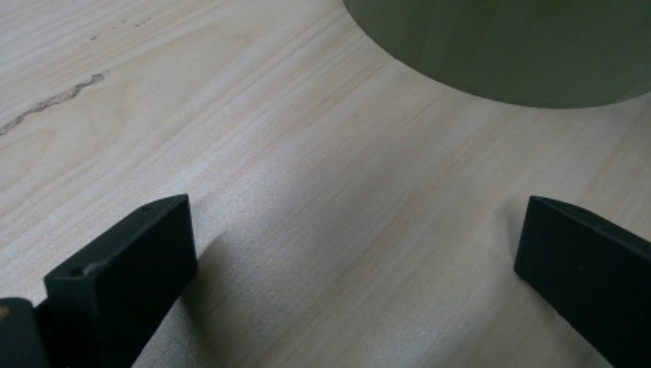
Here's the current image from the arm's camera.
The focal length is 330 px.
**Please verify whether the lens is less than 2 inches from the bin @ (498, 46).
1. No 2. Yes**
1

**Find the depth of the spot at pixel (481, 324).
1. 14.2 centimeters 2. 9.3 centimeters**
2

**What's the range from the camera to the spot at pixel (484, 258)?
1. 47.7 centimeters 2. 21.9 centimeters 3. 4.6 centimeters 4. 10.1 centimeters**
4

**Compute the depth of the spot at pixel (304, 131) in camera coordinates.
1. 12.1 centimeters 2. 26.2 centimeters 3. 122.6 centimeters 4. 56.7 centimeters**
1

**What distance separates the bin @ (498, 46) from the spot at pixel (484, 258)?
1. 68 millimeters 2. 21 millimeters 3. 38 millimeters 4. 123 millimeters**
1

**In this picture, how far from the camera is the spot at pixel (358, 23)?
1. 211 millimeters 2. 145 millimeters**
2

